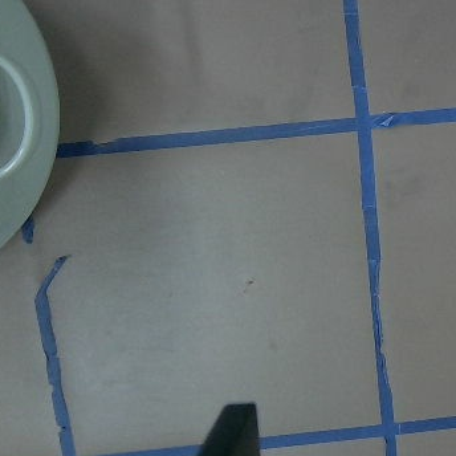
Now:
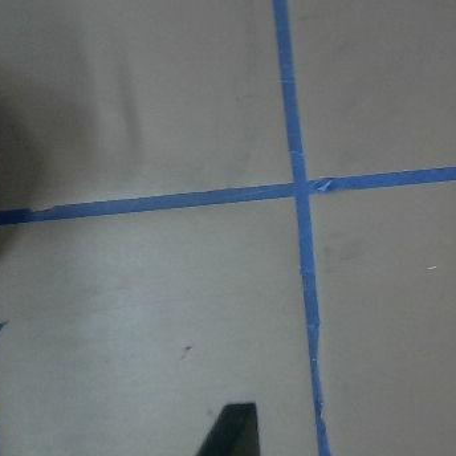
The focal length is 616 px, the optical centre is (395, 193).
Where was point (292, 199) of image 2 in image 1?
[354, 134]
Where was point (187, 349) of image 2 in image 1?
[249, 283]
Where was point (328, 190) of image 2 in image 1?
[390, 125]
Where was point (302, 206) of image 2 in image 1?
[365, 141]
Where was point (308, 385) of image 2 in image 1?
[368, 319]
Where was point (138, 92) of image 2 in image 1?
[201, 23]
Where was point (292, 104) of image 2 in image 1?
[355, 37]
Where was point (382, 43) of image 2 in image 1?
out of view
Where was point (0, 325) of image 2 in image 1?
[63, 258]
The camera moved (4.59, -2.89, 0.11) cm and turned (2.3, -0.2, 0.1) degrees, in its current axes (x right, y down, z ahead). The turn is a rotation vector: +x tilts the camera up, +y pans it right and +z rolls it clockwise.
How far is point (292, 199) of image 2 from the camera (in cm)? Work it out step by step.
Same point in image 1: (354, 134)
Lens distortion: small
With the camera's turn undone = (354, 134) rotated by (-2.3, 0.2, -0.1) degrees = (356, 159)
Parallax in x = 356 - 292 = 64 px
Pixels from centre = 356 - 395 = -39 px
Depth = (focal length * move right - pixels from centre * move ahead) / parallax = (616 * 4.59 - (-39) * 0.11) / 64 = (2827.44 - (-4.29)) / 64 = 2831.73 / 64 = 44.2 cm
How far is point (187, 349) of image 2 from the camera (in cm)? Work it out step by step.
Same point in image 1: (249, 283)
Lens distortion: small
With the camera's turn undone = (249, 283) rotated by (-2.3, 0.2, -0.1) degrees = (250, 309)
Parallax in x = 250 - 187 = 63 px
Pixels from centre = 250 - 395 = -145 px
Depth = (focal length * move right - pixels from centre * move ahead) / parallax = (616 * 4.59 - (-145) * 0.11) / 63 = (2827.44 - (-15.95)) / 63 = 2843.39 / 63 = 45.1 cm
